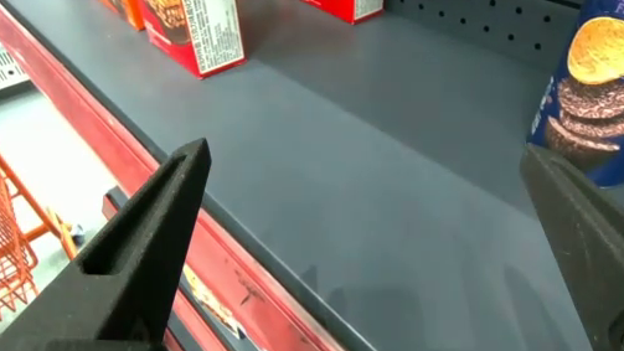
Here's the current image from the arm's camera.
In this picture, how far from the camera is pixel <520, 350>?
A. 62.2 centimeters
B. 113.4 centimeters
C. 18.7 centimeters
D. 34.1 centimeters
C. 18.7 centimeters
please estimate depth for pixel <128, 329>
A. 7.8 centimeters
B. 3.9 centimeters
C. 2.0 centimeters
A. 7.8 centimeters
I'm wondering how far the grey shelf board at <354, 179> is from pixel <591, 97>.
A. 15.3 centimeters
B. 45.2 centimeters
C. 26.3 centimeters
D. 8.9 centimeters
A. 15.3 centimeters
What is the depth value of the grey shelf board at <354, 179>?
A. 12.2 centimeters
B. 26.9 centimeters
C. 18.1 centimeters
B. 26.9 centimeters
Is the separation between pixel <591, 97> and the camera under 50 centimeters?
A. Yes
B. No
A. Yes
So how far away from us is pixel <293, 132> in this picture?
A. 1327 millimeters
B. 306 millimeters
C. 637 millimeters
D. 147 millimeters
B. 306 millimeters
